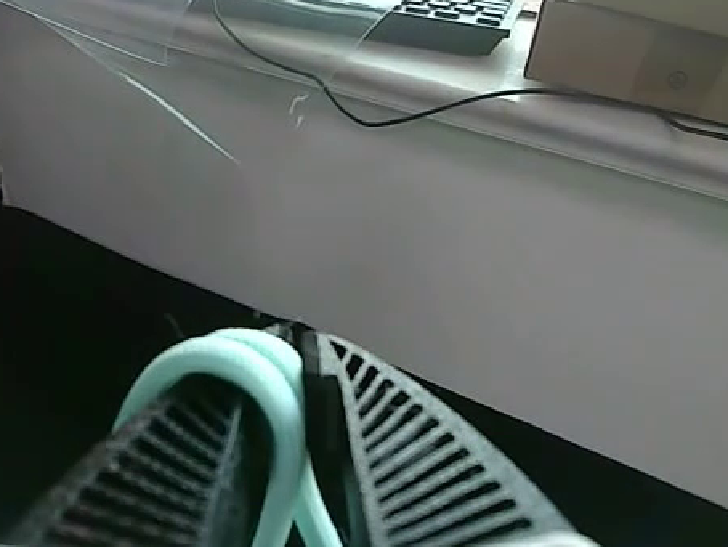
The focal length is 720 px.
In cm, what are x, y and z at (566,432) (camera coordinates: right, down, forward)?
(14.4, 11.2, 52.2)

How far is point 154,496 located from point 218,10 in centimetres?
43.2

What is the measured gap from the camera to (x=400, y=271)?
20.14 inches

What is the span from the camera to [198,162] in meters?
0.548

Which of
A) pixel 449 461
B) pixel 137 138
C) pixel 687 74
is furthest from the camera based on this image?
pixel 137 138

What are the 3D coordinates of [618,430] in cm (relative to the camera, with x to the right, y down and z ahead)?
(17.3, 10.7, 50.3)

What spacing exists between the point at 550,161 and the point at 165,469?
0.362 meters

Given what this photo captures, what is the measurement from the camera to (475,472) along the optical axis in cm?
9.5

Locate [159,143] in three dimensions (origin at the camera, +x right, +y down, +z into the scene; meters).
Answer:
(-0.159, -0.101, 0.557)

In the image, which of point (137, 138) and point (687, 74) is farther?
point (137, 138)

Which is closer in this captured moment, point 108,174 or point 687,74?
point 687,74

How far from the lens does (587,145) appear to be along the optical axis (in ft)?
1.313

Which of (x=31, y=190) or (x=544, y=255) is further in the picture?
(x=31, y=190)

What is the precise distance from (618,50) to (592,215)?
0.094 m

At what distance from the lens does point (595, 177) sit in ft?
1.358

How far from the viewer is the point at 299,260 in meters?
0.550

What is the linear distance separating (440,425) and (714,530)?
51.3 centimetres

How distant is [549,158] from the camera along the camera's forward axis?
0.419 m

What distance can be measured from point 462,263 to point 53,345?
345mm

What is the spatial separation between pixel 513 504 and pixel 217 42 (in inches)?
17.26

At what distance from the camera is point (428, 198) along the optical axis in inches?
18.48

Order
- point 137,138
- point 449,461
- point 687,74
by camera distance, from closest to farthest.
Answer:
point 449,461
point 687,74
point 137,138

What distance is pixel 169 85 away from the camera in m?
0.517
